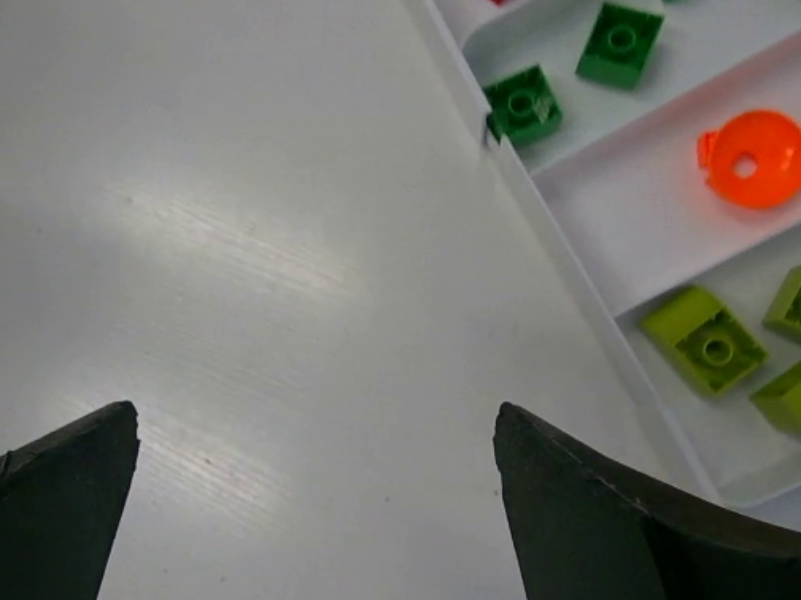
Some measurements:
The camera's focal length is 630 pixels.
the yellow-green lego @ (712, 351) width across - 3.4 centimetres.
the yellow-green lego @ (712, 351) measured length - 4.9 centimetres.
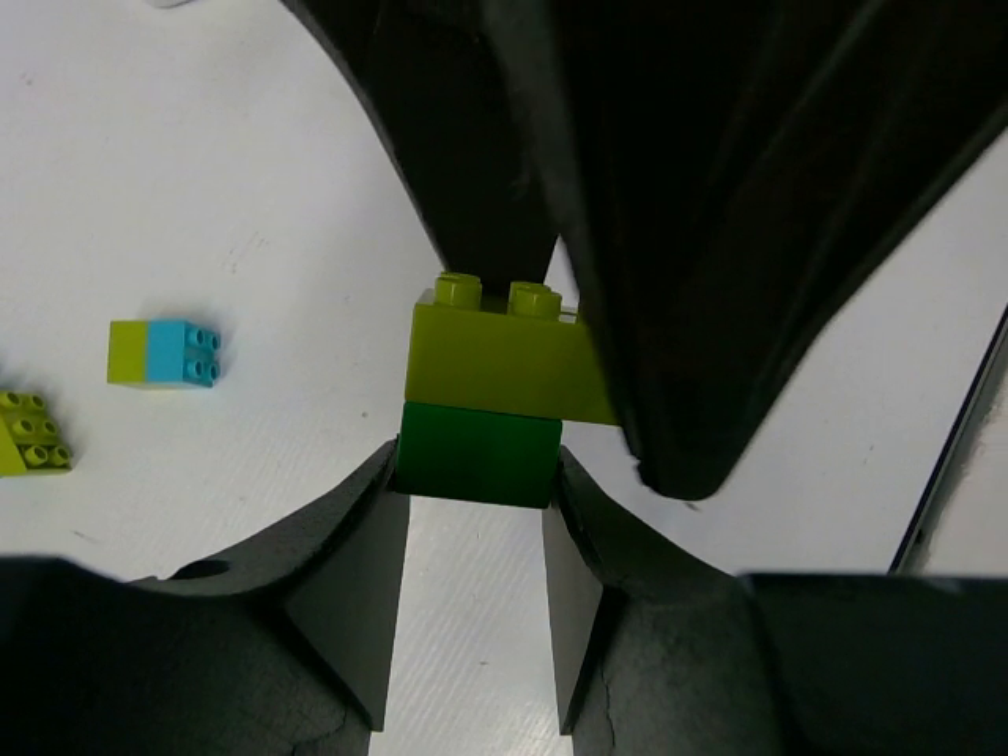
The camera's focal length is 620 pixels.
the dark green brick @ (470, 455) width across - 1.9 centimetres.
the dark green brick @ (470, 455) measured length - 3.1 centimetres.
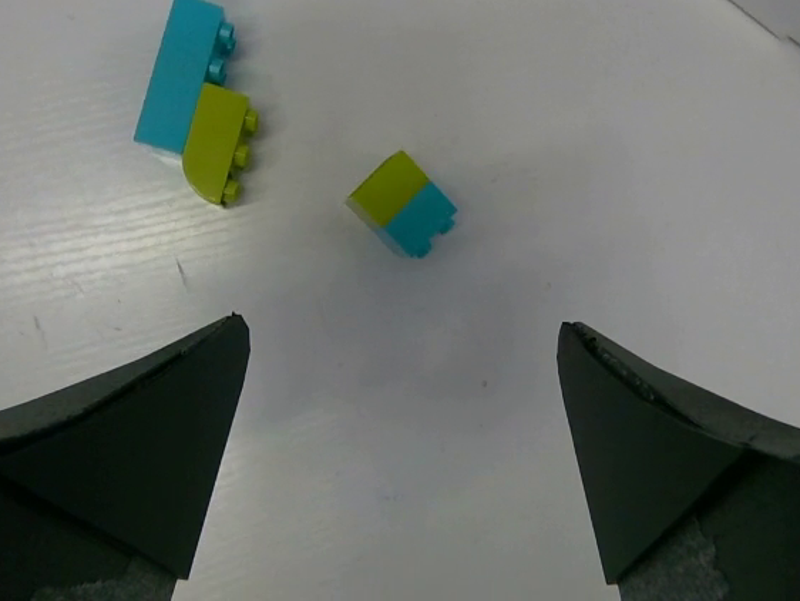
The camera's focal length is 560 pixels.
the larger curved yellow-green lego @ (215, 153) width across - 2.4 centimetres.
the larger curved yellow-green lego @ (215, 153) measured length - 4.6 centimetres.
